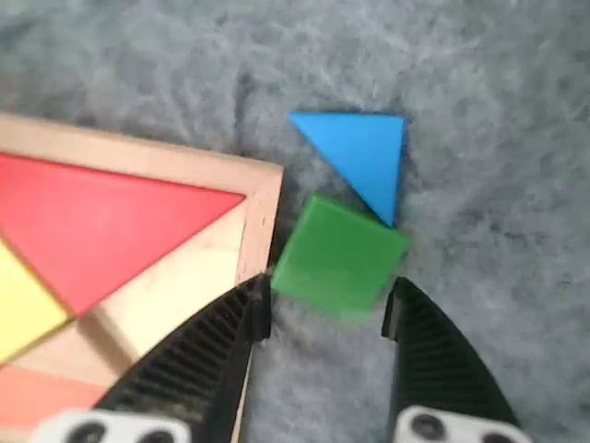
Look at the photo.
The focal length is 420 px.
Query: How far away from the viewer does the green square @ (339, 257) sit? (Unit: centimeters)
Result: 13.6cm
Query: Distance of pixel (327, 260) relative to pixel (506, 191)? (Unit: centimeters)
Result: 6.3cm
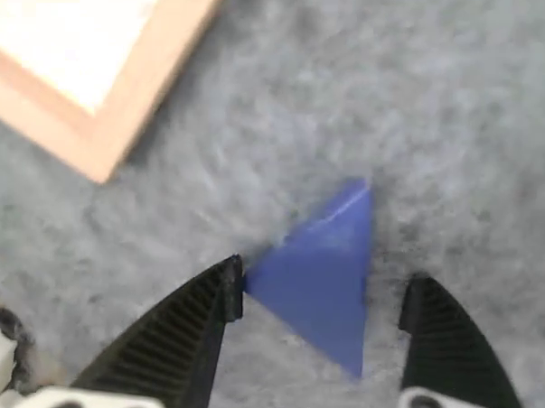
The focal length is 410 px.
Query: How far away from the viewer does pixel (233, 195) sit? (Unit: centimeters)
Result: 10.6cm
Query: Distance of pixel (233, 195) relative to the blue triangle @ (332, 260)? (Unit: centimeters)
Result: 3.0cm
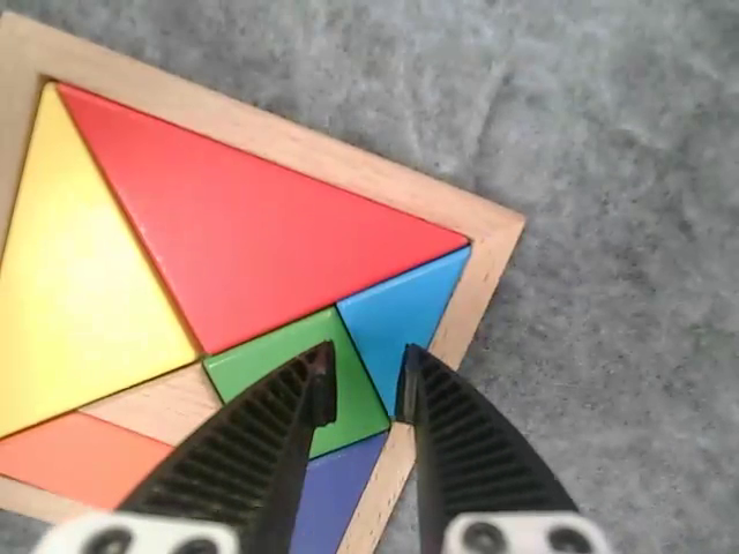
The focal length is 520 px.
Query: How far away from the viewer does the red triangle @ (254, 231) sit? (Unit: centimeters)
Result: 13.0cm
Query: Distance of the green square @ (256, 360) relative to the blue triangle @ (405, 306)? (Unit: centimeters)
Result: 4.1cm
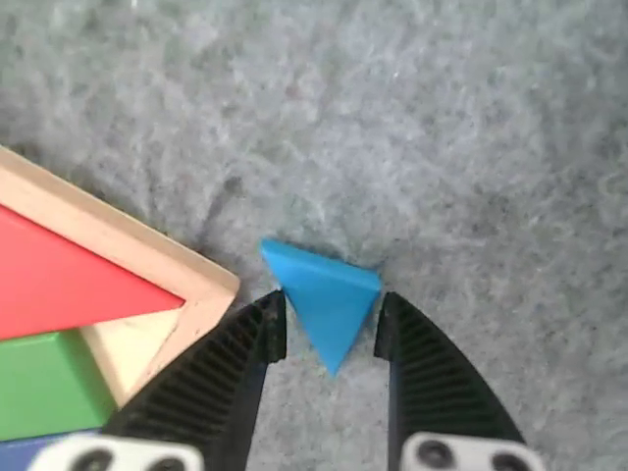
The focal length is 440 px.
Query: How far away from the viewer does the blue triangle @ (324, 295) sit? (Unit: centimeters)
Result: 12.6cm
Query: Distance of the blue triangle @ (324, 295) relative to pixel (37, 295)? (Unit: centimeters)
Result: 7.8cm
